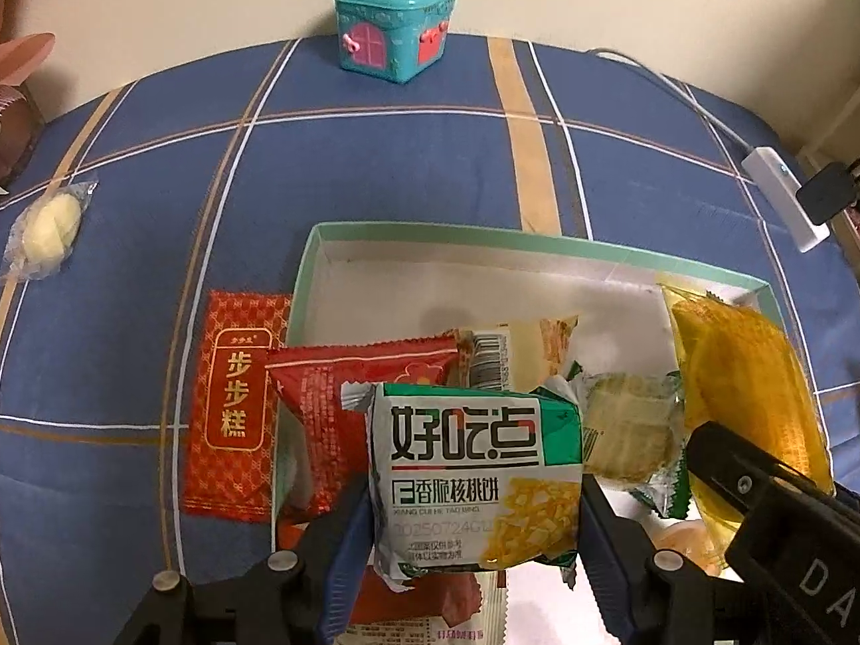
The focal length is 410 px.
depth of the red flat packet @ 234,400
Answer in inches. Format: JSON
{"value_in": 6.7}
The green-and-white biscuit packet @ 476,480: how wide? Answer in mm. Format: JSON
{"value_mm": 58}
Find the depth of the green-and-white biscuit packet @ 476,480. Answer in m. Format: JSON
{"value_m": 0.106}
